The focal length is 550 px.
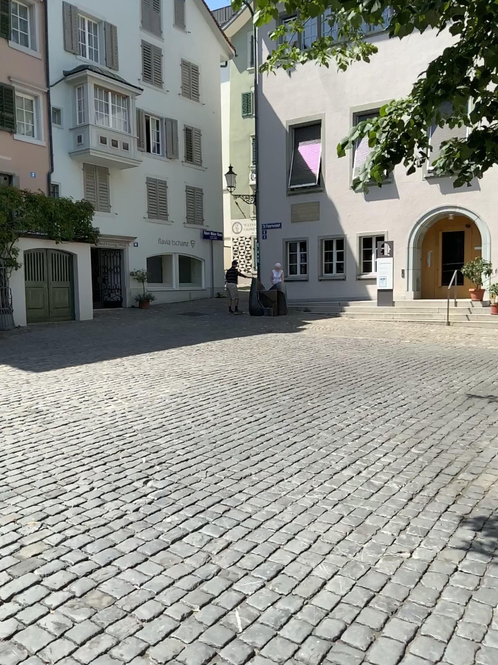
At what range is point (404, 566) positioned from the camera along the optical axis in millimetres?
2830

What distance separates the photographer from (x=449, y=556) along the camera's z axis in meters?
2.92

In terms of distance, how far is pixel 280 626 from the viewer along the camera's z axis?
2.39 meters

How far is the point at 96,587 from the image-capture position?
272 cm

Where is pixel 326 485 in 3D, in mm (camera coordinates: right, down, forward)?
(546, 1103, 3936)

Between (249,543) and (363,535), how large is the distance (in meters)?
0.66

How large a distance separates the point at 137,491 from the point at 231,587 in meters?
1.45

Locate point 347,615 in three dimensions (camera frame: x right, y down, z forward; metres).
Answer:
(0.43, 1.27, 2.46)

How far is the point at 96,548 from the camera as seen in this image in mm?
3119

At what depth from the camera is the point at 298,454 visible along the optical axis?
15.2ft

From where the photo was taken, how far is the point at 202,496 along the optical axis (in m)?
3.83

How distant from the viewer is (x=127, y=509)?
3.64 m

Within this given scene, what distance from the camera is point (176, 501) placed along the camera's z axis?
3.76m

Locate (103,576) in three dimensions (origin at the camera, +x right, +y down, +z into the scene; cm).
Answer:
(-74, 125, 282)
